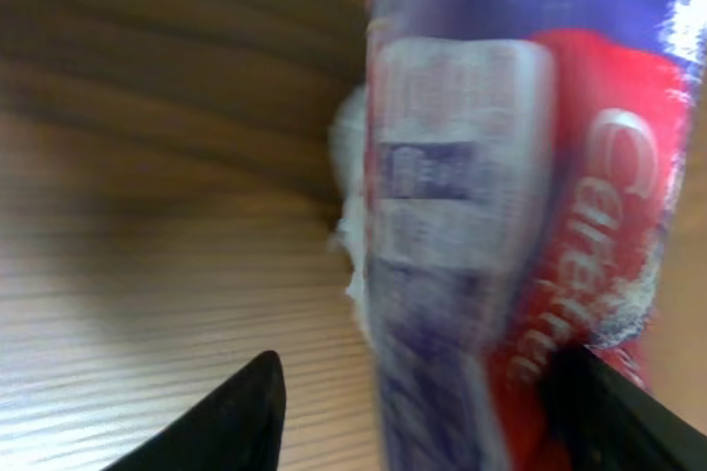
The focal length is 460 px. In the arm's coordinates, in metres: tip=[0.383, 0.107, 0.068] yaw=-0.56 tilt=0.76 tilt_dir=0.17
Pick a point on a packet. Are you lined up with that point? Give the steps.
Packet: pixel (536, 65)
Going straight down, the gripper lands at: (411, 389)
Gap right in the image ~ 0.004 m
Gap up in the image ~ 0.059 m
Image right, in the arm's axes = (cos(yaw), sin(yaw)) = (cos(-0.56), sin(-0.56)) = (0.847, -0.531)
Image up, in the arm's axes = (-sin(yaw), cos(yaw)) = (0.531, 0.847)
Move = gap right * image right + gap up * image up = 0.004 * (0.847, -0.531) + 0.059 * (0.531, 0.847) = (0.035, 0.048) m
Goal = tip + move = (0.383, 0.107) + (0.035, 0.048) = (0.418, 0.155) m
Length of the move = sqrt(0.035**2 + 0.048**2) = 0.059 m
Lined up (within 0.02 m)? 0.059 >= 0.02, so no
